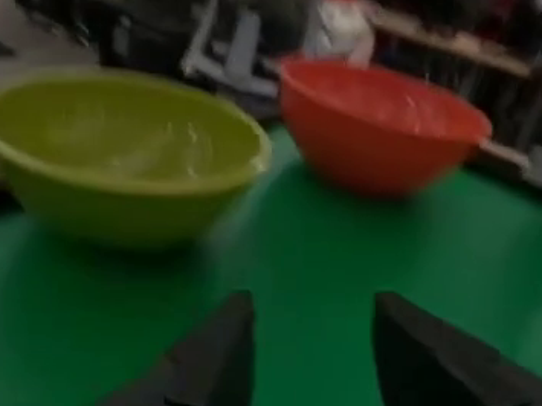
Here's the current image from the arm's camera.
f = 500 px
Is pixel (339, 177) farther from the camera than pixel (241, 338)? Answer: yes
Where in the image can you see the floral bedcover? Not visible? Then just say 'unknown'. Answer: unknown
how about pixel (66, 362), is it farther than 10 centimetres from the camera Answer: yes
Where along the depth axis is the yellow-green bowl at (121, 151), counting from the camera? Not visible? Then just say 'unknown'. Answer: The camera depth at the yellow-green bowl at (121, 151) is 39.6 centimetres.
